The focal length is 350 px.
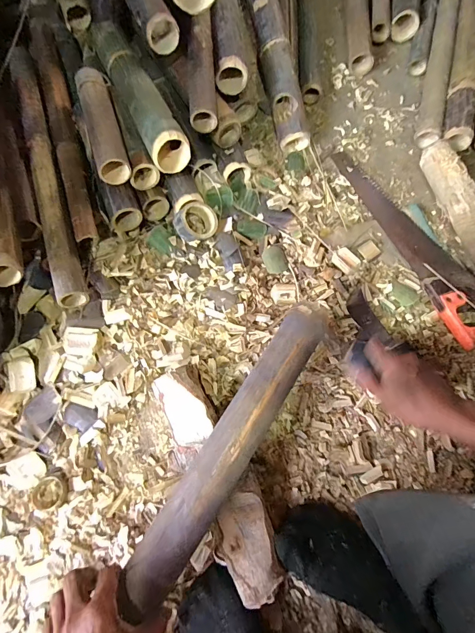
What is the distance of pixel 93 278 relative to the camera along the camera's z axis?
651mm

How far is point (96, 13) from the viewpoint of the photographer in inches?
27.82

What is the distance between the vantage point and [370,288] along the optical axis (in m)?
0.66

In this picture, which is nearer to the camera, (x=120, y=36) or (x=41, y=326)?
(x=41, y=326)

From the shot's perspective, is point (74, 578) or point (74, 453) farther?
point (74, 453)

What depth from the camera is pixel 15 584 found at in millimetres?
491

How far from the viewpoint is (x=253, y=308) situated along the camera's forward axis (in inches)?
25.50

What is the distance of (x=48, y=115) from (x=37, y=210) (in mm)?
227

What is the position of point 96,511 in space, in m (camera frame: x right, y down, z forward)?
(-0.208, 0.287, 0.517)

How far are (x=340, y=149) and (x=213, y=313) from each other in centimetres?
49.6

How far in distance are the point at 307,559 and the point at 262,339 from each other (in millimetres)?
327

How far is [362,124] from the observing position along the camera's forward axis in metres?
0.82

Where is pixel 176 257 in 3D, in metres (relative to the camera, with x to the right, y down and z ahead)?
(-0.120, -0.116, 0.688)

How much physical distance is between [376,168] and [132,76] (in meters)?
0.54

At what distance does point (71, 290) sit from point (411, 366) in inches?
20.18

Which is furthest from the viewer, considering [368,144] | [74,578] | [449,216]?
[368,144]

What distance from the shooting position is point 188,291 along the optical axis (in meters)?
0.66

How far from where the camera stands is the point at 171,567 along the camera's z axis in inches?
16.31

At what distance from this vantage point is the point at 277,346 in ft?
1.69

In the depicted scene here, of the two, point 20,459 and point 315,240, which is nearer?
point 20,459

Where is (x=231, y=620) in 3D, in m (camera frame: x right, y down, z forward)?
(-0.008, 0.397, 0.457)

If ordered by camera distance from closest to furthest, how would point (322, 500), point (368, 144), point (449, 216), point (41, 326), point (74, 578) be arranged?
point (74, 578)
point (322, 500)
point (41, 326)
point (449, 216)
point (368, 144)

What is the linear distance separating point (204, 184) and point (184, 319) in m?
0.29
